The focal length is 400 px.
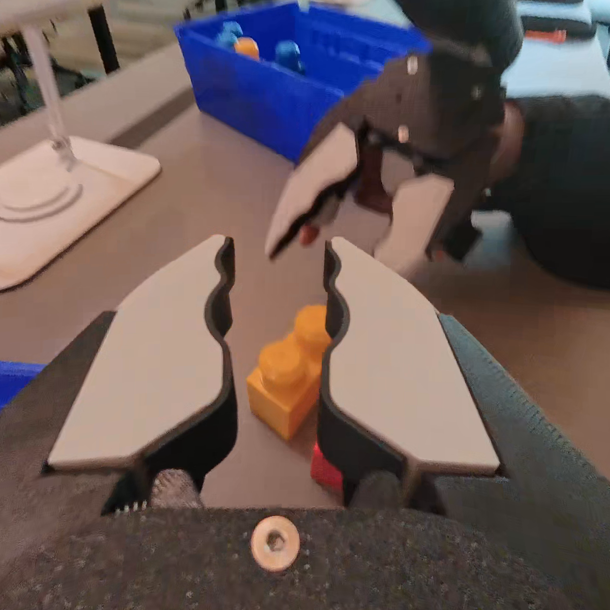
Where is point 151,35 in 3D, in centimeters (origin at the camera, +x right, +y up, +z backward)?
(-123.7, 217.5, -289.3)

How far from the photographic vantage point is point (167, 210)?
0.383 meters

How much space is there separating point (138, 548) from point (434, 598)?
3.5 centimetres

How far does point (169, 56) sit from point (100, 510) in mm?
801

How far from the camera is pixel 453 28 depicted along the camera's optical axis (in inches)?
6.27

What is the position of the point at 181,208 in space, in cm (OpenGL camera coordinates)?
(-12.7, 10.1, -38.5)

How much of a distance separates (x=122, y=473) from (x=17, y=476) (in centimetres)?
1.5

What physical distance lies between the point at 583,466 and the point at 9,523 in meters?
0.085

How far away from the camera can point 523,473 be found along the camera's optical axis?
6.6 cm

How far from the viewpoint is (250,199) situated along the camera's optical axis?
39.9 centimetres

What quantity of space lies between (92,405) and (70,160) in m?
0.457

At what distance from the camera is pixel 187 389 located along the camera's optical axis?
0.074 metres

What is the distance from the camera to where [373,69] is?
20.02 inches

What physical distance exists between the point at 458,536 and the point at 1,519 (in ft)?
0.200

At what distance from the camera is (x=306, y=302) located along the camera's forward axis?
0.316 meters

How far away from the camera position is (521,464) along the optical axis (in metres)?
0.067

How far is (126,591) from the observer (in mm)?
47

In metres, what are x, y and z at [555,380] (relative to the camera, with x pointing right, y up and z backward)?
(0.166, -0.047, -0.284)
